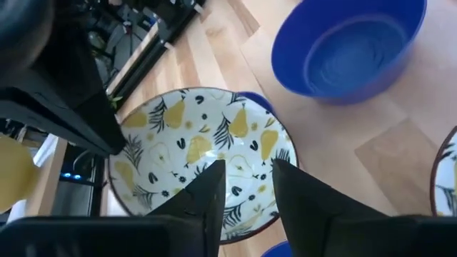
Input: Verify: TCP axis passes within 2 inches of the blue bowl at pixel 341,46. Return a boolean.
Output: False
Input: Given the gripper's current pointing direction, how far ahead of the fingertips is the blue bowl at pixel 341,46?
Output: 15.9 centimeters along the approach axis.
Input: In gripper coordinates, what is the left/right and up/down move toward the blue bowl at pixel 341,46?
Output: Move 10.6 centimeters right and 5.6 centimeters up.
